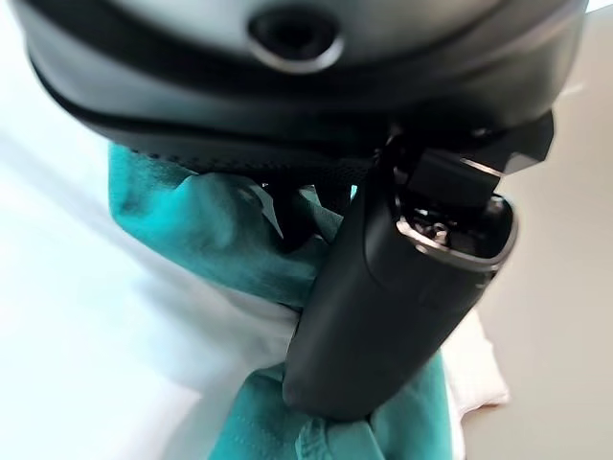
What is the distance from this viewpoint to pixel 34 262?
127 millimetres

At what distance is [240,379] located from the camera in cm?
13.7

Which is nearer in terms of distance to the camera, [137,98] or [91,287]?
[137,98]

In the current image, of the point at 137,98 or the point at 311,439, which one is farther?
the point at 311,439

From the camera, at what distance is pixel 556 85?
48 millimetres

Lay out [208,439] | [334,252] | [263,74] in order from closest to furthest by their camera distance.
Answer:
[263,74], [334,252], [208,439]

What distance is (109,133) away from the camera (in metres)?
0.075

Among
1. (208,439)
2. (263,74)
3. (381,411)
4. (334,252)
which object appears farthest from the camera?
(208,439)

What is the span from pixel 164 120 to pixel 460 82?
0.208 ft

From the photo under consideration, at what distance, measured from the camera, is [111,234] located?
14.7 centimetres

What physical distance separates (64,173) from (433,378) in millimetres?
173

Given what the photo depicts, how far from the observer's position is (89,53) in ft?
0.193

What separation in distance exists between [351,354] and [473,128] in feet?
0.191

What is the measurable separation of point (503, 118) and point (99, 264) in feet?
0.558

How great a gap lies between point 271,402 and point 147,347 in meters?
0.075

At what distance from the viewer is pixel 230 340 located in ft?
0.437

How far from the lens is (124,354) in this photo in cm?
14.0

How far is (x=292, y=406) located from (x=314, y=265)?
48 mm

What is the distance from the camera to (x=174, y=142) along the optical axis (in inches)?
2.81

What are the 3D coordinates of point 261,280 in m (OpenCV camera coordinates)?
(-0.018, 0.012, 0.090)

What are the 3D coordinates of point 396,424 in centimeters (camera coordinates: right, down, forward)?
(2.5, 6.1, 9.7)

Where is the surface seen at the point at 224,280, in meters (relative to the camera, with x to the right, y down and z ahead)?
(-0.030, 0.012, 0.092)

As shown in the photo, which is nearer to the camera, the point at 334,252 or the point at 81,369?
the point at 334,252
